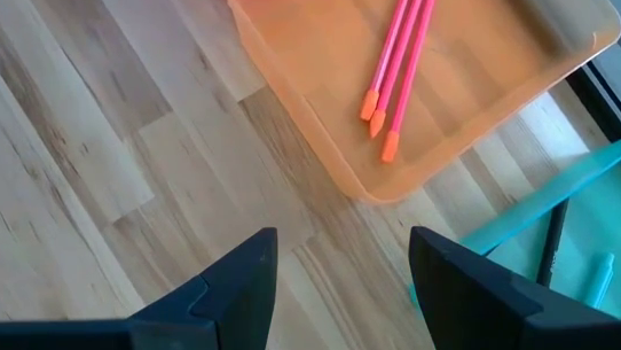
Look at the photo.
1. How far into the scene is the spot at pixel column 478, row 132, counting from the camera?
Approximately 0.325 m.
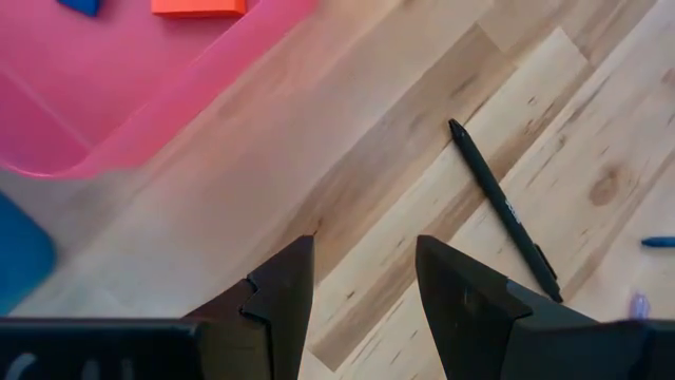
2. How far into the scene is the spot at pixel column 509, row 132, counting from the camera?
Approximately 0.232 m.
